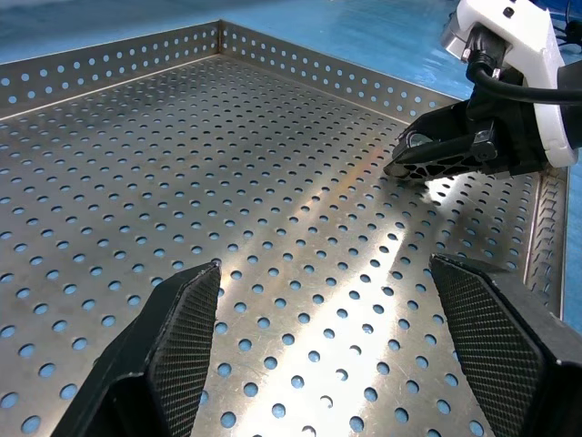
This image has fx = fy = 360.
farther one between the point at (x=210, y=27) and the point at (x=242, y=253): the point at (x=210, y=27)
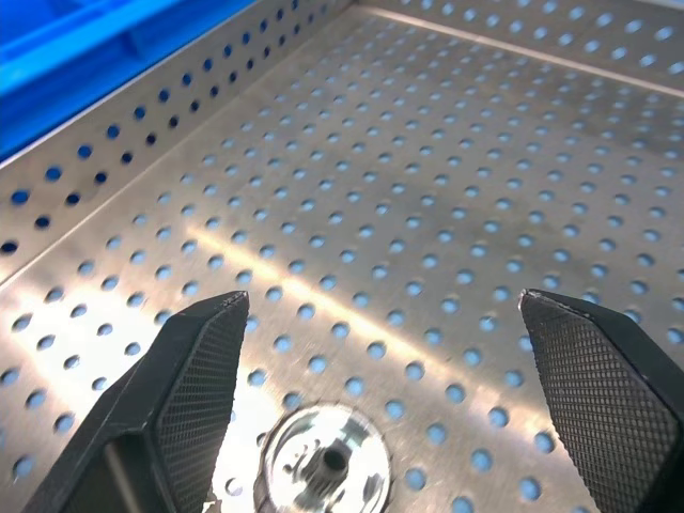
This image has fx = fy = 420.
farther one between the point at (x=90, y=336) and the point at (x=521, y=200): the point at (x=521, y=200)
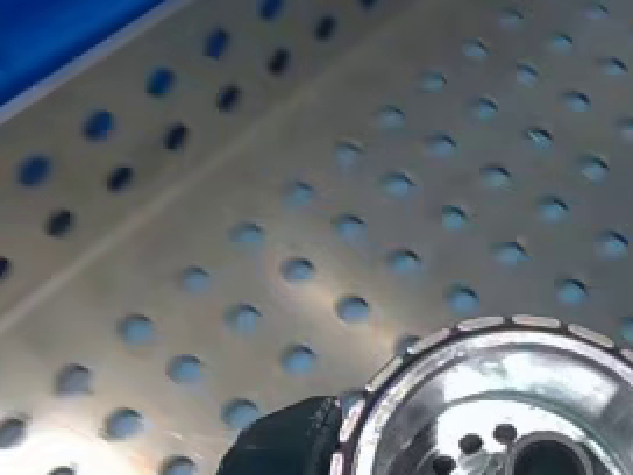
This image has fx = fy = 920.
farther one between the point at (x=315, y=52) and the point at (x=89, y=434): the point at (x=315, y=52)
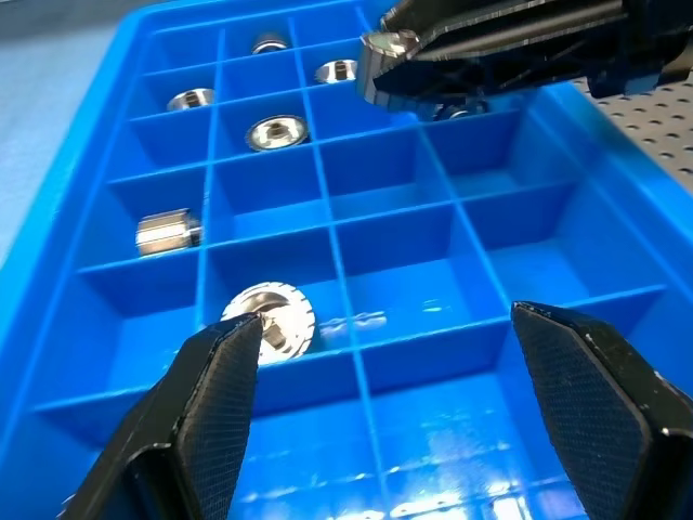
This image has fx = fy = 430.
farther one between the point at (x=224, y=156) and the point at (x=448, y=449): the point at (x=224, y=156)
